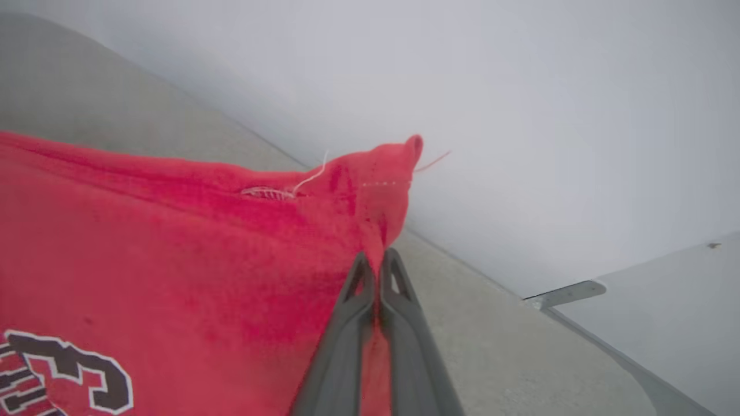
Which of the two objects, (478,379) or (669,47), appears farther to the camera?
(478,379)

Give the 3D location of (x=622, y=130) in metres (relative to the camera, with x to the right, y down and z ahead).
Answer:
(0.248, -0.074, 0.271)

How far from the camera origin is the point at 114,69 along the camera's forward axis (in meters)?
0.355

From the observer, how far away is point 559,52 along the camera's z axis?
0.241 m

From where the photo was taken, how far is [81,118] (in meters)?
0.302

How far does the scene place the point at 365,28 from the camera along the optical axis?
28.7 centimetres

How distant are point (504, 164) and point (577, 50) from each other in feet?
0.469

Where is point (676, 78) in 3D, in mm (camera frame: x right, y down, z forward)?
(253, -105, 221)

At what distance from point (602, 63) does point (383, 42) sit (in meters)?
0.198

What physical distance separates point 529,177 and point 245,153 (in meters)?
0.357

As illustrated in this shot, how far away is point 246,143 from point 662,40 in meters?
0.420

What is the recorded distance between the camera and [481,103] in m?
0.304

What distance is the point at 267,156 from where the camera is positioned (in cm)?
36.4

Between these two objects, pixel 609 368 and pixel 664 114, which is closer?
pixel 664 114

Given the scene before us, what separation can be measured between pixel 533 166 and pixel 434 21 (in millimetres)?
202

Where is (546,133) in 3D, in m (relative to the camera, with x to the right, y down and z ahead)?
(0.191, -0.078, 0.304)

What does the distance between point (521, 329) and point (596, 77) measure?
26.2 centimetres

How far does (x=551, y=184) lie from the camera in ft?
1.158

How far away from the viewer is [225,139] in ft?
1.178

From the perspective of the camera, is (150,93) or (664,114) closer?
(664,114)

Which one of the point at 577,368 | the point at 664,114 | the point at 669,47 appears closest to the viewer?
the point at 669,47

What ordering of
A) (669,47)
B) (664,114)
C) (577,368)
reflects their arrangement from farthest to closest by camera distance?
(577,368), (664,114), (669,47)

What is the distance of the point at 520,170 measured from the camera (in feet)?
1.156
